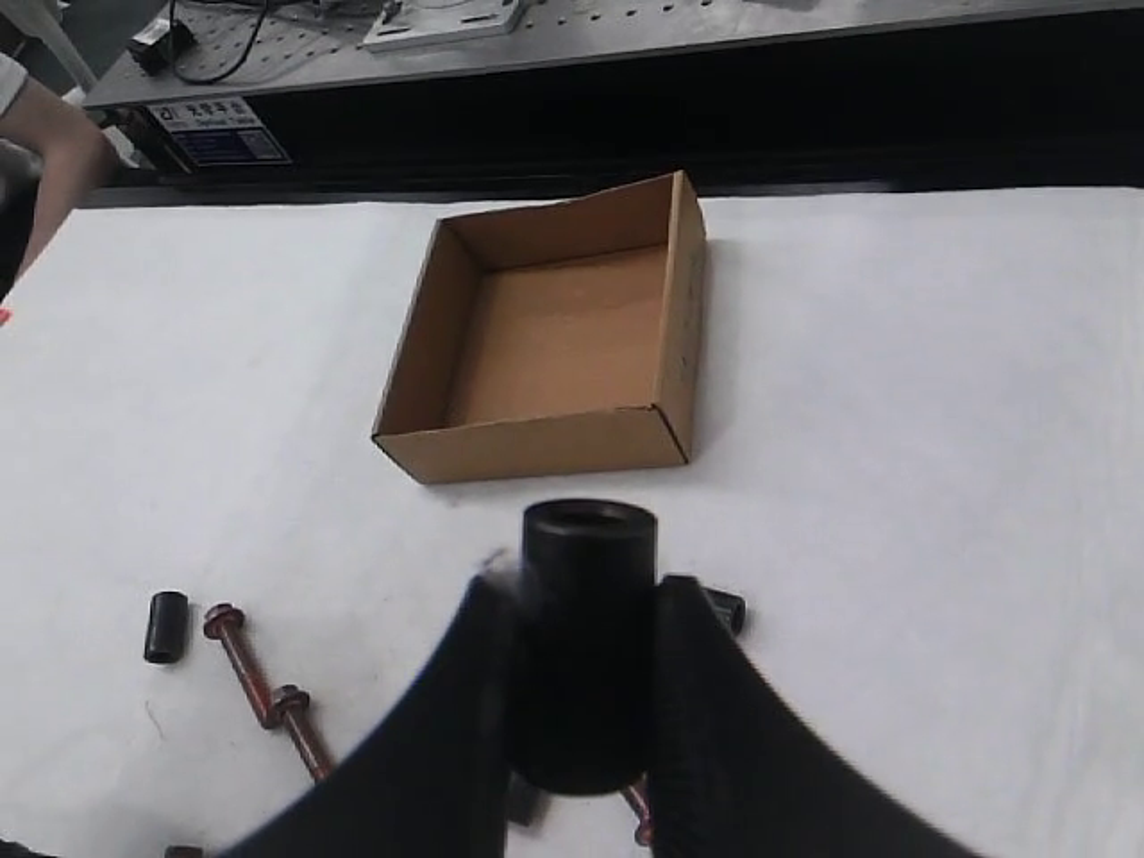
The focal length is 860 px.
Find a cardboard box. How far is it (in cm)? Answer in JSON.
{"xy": [537, 444], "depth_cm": 40.2}
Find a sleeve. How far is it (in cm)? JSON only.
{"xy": [587, 671], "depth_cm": 10.5}
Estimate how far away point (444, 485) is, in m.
0.450
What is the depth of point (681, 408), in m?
0.399
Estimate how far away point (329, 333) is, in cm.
55.4
